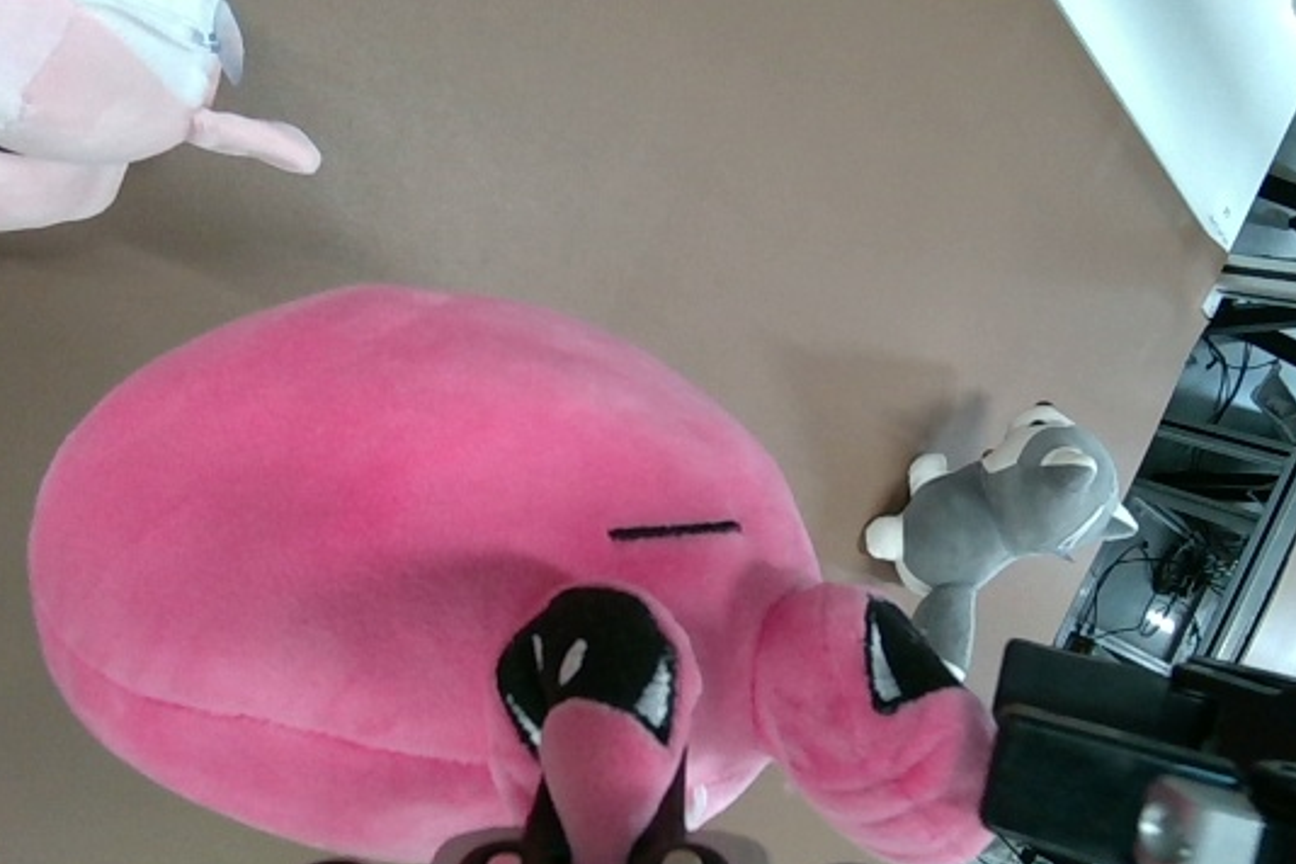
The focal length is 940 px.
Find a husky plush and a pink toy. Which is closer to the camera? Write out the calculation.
Husky plush: at (1042, 493), depth: about 72.6 cm
Pink toy: at (394, 554), depth: about 18.4 cm
Depths: 18.4 < 72.6
Closer to the camera: pink toy
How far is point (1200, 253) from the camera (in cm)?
102.5
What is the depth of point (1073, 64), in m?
0.81
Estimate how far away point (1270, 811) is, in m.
0.20
